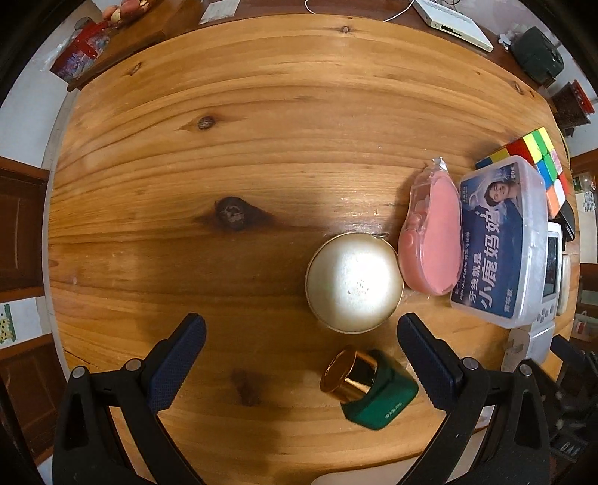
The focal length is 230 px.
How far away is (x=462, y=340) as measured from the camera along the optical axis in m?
0.12

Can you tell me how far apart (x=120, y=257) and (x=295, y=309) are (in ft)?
0.42

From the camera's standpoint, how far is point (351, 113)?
0.12m

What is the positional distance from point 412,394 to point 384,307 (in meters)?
0.05

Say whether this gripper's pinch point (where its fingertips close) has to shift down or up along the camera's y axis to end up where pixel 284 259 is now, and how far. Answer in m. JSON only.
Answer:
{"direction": "up", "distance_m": 0.029}

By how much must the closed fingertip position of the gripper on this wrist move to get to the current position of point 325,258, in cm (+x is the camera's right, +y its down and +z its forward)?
(1.2, -3.0, -2.3)

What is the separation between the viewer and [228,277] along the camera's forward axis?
12.5 centimetres

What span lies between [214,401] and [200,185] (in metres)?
0.14

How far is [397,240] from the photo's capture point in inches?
4.88

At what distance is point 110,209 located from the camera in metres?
0.12

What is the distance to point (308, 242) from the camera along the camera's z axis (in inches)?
4.88

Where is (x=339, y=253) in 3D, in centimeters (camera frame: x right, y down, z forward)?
(1.8, 0.2, 10.6)

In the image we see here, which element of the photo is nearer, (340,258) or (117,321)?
(340,258)

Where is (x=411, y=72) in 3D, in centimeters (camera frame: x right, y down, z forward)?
(8.7, -13.8, 12.3)

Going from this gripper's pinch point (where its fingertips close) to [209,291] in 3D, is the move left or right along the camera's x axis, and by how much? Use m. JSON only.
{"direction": "left", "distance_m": 0.052}

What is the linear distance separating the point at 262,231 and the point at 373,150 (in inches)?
3.18

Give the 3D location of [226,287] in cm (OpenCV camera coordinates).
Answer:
(-4.2, 2.2, 12.5)

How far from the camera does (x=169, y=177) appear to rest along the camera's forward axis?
125mm

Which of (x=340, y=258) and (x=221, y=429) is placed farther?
(x=221, y=429)

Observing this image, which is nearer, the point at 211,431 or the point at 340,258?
the point at 340,258

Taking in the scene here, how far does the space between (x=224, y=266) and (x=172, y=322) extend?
53 millimetres

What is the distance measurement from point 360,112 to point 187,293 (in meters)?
0.16

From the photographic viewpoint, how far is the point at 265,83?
0.407ft

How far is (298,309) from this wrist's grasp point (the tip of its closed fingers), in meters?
0.007

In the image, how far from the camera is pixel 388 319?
124 mm
